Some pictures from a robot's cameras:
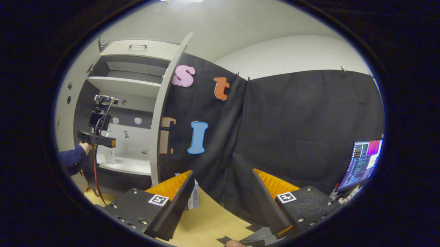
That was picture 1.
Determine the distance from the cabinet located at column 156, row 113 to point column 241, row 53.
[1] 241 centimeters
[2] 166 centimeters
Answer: 1
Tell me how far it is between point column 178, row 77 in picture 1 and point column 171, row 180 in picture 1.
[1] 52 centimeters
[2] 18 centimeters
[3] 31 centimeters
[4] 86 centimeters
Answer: 4
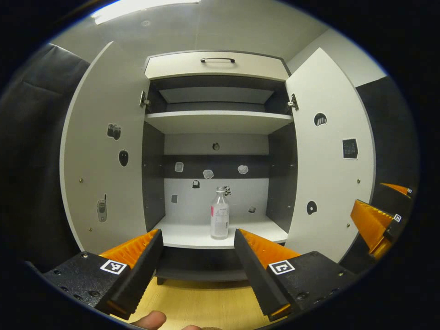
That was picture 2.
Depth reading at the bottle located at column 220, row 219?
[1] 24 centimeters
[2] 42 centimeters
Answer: 2
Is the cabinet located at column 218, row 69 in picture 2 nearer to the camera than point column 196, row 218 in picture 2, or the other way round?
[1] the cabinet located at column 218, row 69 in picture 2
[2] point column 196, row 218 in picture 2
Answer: 1
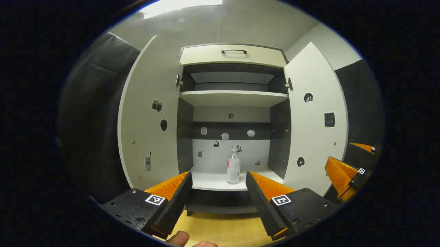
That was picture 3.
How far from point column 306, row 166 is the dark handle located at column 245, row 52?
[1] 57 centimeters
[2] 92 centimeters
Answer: 1
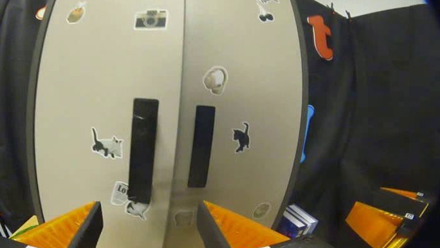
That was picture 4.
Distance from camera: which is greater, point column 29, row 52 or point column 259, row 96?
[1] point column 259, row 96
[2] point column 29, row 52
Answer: 2
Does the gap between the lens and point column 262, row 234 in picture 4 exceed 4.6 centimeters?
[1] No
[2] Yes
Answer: 2
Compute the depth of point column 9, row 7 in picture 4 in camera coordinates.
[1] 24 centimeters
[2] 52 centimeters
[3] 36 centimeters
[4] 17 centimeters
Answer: 3
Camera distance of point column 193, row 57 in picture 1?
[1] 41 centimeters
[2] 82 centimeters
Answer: 2
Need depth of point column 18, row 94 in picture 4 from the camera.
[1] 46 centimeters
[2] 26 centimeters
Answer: 1
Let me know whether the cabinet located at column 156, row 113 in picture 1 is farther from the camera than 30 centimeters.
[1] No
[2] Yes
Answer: 1
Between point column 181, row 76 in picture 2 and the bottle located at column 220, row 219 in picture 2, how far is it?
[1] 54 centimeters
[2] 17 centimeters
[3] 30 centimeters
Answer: 1
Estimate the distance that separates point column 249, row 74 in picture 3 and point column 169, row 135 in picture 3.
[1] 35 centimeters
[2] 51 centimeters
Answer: 2
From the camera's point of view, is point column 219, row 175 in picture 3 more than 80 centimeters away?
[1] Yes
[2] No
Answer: 2
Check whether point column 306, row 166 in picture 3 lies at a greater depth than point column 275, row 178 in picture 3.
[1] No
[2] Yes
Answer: 1
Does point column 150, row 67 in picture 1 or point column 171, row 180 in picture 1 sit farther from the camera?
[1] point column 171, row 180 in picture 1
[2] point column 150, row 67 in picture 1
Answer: 2
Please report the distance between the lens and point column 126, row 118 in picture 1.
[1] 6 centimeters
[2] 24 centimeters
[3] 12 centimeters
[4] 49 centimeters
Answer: 4
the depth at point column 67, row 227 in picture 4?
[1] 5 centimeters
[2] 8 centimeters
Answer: 2
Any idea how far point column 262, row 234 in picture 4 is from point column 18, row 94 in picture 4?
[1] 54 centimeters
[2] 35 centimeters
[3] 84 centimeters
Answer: 3
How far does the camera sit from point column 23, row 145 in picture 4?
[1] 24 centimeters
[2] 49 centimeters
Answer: 2
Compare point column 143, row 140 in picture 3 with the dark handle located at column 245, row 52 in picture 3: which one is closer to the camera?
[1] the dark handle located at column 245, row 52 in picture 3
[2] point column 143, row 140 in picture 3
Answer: 2
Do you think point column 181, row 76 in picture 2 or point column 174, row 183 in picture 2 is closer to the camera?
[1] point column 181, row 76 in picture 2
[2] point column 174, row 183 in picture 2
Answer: 1
